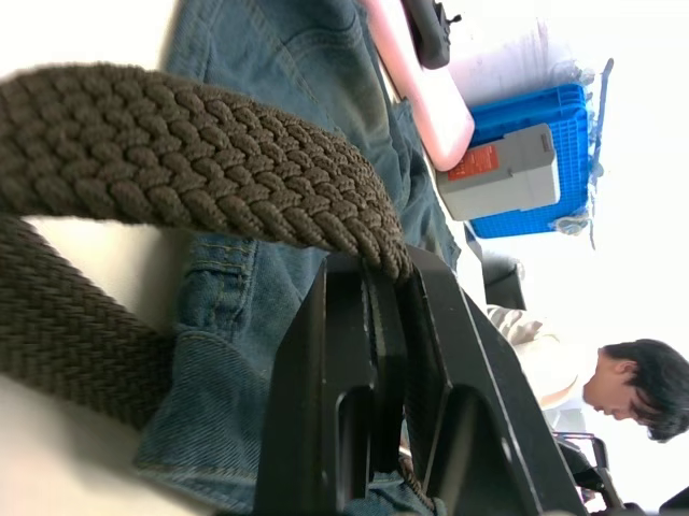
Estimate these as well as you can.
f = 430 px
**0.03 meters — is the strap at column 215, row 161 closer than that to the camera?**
No

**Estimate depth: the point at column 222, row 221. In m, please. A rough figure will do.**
0.06

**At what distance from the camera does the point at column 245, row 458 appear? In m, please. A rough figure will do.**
0.13

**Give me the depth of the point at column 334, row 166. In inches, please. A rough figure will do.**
3

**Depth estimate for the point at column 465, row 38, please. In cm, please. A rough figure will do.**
64

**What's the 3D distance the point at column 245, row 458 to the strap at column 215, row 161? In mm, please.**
102

